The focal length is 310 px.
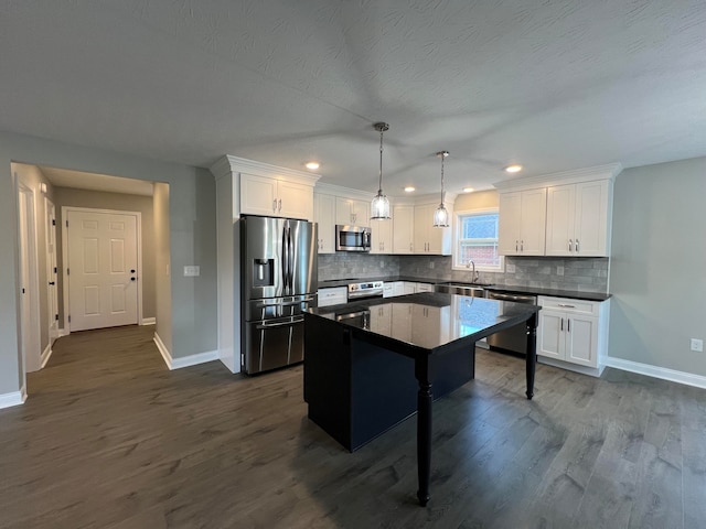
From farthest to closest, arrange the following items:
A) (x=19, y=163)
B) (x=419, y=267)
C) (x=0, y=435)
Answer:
(x=419, y=267) → (x=19, y=163) → (x=0, y=435)

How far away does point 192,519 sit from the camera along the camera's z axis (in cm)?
161

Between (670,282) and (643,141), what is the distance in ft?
5.48

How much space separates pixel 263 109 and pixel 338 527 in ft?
8.37

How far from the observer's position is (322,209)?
15.2 ft

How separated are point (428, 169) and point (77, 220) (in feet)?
18.7

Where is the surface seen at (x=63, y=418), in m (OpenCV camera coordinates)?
(-2.38, 1.26, 2.55)

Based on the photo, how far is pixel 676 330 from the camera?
3.34m

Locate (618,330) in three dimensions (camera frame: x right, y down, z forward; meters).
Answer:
(3.15, 0.78, 3.69)

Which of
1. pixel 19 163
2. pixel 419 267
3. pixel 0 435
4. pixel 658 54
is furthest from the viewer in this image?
pixel 419 267

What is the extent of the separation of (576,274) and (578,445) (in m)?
2.47

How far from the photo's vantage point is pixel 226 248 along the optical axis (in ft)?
11.6

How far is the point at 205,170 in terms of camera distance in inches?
147

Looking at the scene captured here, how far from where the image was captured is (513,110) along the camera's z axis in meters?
2.16

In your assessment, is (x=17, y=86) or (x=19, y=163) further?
(x=19, y=163)

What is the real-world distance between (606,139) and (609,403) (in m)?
2.36

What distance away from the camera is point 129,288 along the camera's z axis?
5688 mm

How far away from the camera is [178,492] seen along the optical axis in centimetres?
179

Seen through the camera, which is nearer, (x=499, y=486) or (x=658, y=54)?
(x=658, y=54)

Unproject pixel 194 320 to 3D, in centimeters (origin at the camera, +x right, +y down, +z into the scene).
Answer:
(-191, 67, 374)

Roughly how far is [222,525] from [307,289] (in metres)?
2.43

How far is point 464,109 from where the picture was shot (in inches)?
84.4

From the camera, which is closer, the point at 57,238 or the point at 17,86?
the point at 17,86
